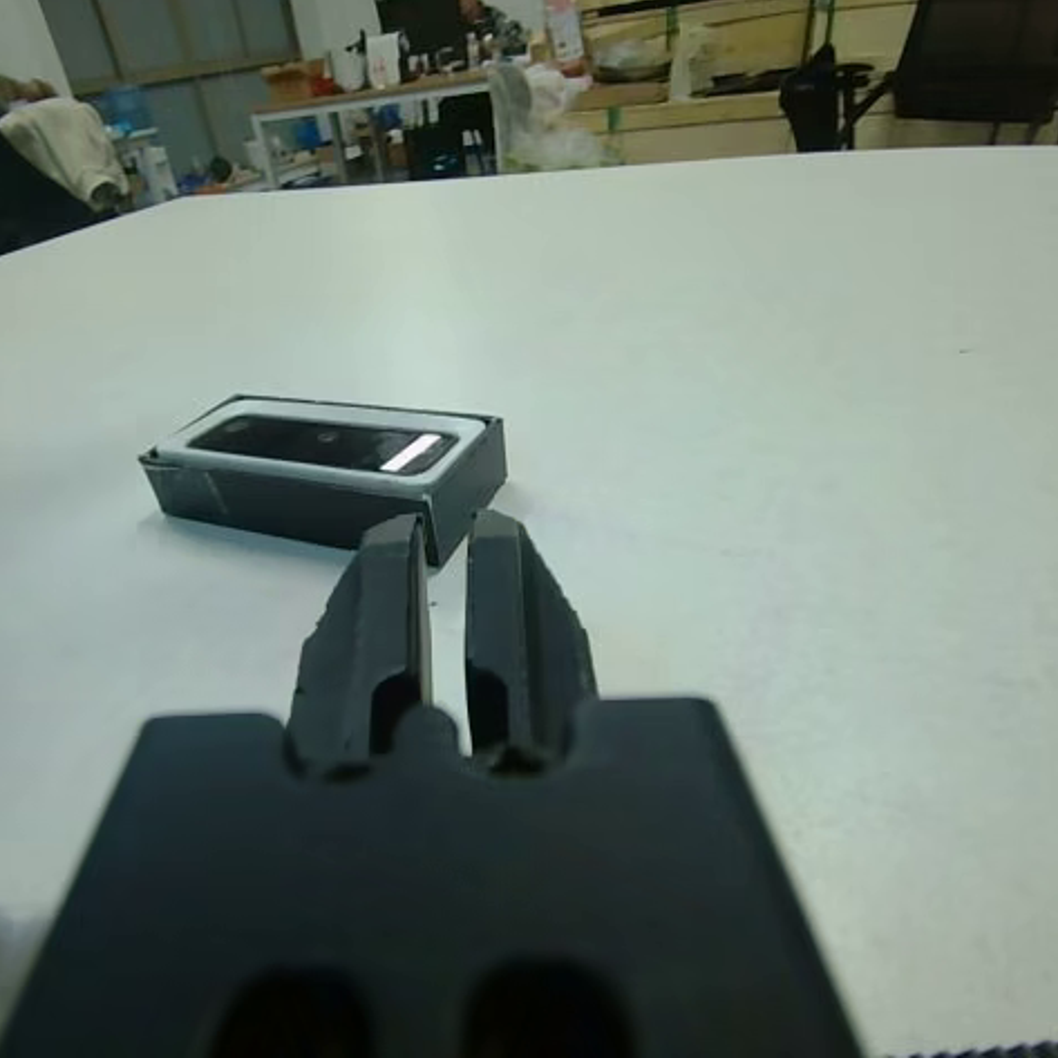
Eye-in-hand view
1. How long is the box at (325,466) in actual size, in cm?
I'd guess 11.3 cm.
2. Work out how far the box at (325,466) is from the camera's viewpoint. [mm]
I'd say 190 mm.
